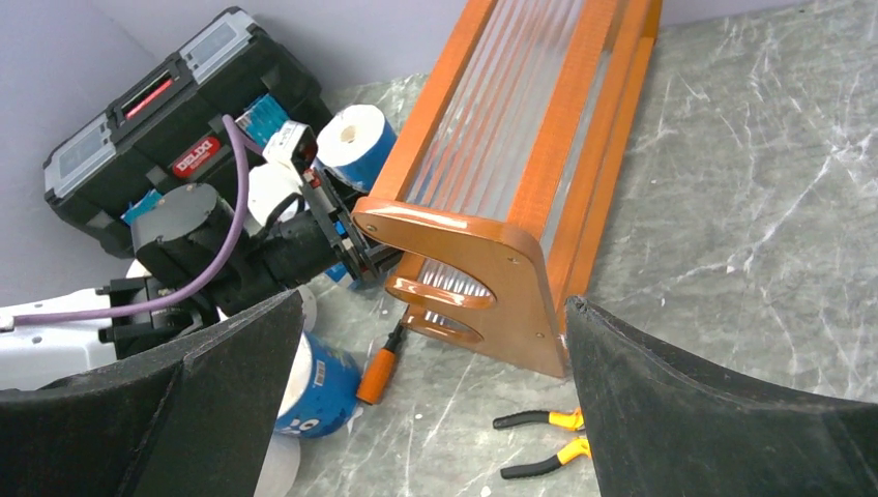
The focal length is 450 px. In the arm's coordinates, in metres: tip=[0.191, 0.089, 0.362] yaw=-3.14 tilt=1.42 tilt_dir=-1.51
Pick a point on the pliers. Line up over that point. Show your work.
Pliers: at (572, 421)
Going straight down, the gripper lands at: (581, 439)
Offset right in the picture ~ -0.005 m
Offset up in the picture ~ 0.015 m
Picture right, in the arm's axes = (cos(yaw), sin(yaw)) = (cos(-3.14), sin(-3.14)) = (-1.000, -0.002)
Picture up, in the arm's axes = (-sin(yaw), cos(yaw)) = (0.002, -1.000)
Move = offset right * picture right + offset up * picture up = -0.005 * (-1.000, -0.002) + 0.015 * (0.002, -1.000) = (0.005, -0.015) m
Target = tip + move = (0.191, 0.089) + (0.005, -0.015) = (0.196, 0.074) m
Length of the move = sqrt(0.005**2 + (-0.015)**2) = 0.016 m
Lined up before moving (within 0.02 m)? 0.016 < 0.02, so yes
